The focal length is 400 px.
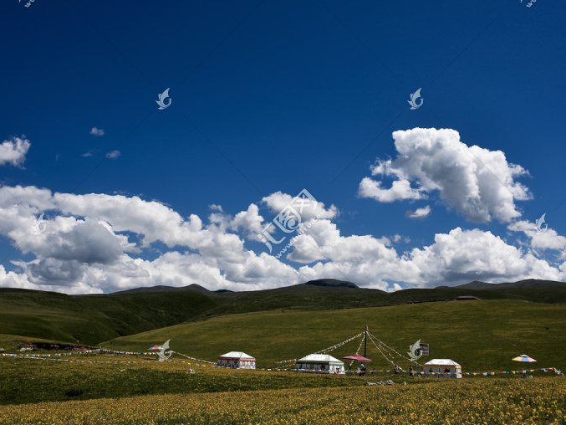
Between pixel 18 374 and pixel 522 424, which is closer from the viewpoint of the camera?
pixel 522 424

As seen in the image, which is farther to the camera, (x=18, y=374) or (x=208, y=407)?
(x=18, y=374)

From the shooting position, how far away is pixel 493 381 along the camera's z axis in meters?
28.3

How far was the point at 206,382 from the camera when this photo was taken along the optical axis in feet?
133

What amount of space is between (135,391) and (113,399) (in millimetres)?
7148

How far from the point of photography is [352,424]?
1376cm

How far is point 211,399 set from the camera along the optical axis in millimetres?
25768

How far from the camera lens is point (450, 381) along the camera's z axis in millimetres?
33658

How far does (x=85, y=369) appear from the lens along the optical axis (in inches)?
1789

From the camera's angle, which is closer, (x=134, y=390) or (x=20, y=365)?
(x=134, y=390)

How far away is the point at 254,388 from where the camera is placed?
3894cm

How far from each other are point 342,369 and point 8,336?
61005 millimetres

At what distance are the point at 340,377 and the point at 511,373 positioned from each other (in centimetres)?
2654

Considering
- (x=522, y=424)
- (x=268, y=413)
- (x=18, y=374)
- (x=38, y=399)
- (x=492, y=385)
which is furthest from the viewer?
(x=18, y=374)

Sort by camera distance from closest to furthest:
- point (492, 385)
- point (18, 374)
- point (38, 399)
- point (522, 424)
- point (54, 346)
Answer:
1. point (522, 424)
2. point (492, 385)
3. point (38, 399)
4. point (18, 374)
5. point (54, 346)

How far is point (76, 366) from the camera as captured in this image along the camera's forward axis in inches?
1858

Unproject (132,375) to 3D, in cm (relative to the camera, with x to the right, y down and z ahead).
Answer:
(-1618, 1760, 4244)

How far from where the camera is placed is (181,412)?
18.6 metres

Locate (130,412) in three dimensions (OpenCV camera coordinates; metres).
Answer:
(-7.55, 9.95, 19.53)

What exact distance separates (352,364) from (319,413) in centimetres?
5718

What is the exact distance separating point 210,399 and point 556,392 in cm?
1951

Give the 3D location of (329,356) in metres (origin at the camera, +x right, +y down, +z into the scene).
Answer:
(7.56, 23.27, 62.70)

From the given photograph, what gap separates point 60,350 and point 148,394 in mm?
49135
